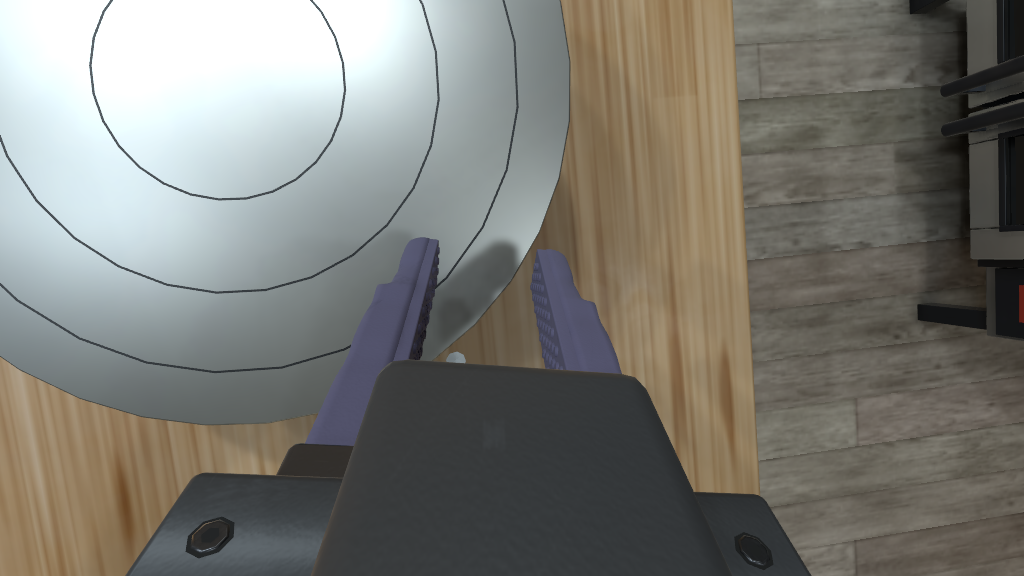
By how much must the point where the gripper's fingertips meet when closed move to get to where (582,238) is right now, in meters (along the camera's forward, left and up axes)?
(0.154, -0.061, 0.027)

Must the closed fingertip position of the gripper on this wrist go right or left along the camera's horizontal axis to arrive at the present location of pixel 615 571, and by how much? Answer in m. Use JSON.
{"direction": "right", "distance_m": 0.017}

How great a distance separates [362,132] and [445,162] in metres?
0.038

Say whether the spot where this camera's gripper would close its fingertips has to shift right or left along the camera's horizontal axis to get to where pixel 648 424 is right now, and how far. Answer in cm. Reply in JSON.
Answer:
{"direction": "right", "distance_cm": 2.4}

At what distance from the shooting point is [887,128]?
1.298 meters

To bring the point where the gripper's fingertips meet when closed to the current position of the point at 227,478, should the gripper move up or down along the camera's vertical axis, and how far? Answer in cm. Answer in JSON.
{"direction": "down", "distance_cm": 3.4}

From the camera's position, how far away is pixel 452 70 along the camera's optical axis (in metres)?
0.194

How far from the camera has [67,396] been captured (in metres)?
0.296

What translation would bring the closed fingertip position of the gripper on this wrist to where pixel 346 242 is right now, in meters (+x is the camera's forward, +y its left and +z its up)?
(0.026, 0.063, 0.011)

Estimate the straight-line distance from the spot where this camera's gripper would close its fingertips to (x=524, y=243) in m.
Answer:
0.039

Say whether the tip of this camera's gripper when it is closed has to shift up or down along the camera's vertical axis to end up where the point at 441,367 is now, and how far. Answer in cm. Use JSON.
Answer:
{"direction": "down", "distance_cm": 1.8}

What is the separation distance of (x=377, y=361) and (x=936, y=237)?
1.818m

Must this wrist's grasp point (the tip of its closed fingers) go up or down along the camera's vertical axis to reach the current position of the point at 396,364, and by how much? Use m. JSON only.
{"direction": "down", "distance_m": 0.018}

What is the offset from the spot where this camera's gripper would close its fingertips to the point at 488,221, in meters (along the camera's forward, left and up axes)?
(0.032, 0.001, 0.021)

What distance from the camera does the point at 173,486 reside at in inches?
12.08

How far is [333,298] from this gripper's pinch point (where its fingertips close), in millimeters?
76

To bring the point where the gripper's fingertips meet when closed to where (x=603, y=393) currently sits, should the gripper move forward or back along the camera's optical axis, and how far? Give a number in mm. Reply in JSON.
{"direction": "back", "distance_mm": 120}

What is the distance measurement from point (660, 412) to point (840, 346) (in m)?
1.331

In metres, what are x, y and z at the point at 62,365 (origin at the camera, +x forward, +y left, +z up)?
(0.187, 0.191, -0.033)

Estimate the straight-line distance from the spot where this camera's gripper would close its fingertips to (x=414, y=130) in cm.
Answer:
7.3
